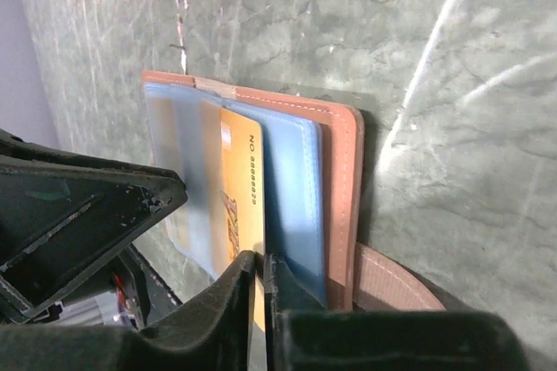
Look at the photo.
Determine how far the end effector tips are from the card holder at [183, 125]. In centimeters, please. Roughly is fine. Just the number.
8
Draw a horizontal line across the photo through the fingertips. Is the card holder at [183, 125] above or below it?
above
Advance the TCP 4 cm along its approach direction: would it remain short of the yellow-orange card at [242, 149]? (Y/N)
N
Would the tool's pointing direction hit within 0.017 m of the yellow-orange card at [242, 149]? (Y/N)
N
